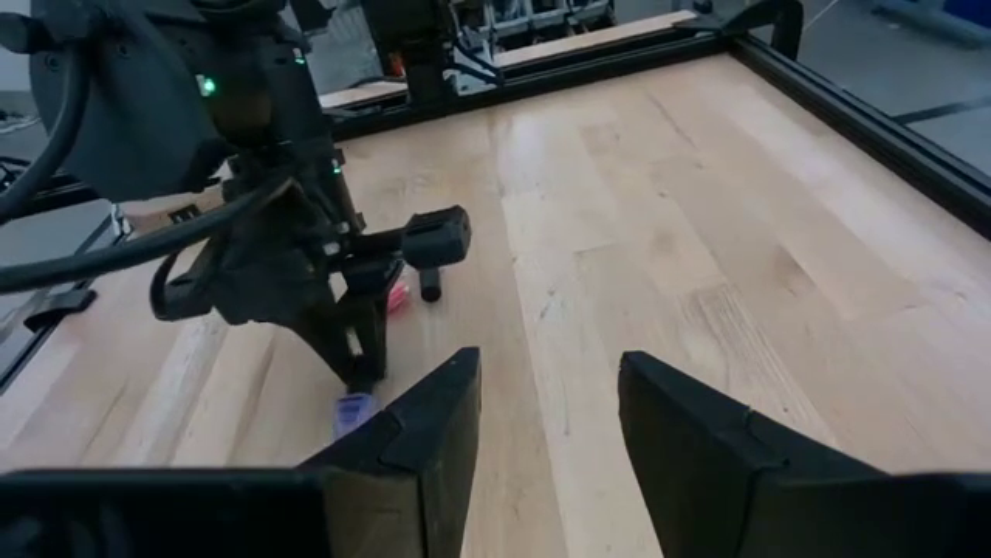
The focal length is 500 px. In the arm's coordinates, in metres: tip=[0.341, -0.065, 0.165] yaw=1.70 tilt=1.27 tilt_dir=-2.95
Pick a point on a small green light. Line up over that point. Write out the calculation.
Small green light: at (206, 89)
Where the gripper would land: below the image
Error right in the image: about -0.115 m
Error up in the image: about 0.121 m
Image right, in the arm's axes = (cos(yaw), sin(yaw)) = (cos(1.70), sin(1.70)) = (-0.129, 0.992)
Image up, in the arm's axes = (-sin(yaw), cos(yaw)) = (-0.992, -0.129)
Move = error right * image right + error up * image up = -0.115 * (-0.129, 0.992) + 0.121 * (-0.992, -0.129) = (-0.105, -0.130) m
New position = tip + move = (0.341, -0.065) + (-0.105, -0.130) = (0.236, -0.195) m
Length of the move = sqrt((-0.105)^2 + (-0.130)^2) = 0.167 m
Lined up before moving (within 0.02 m)? 0.167 >= 0.02, so no
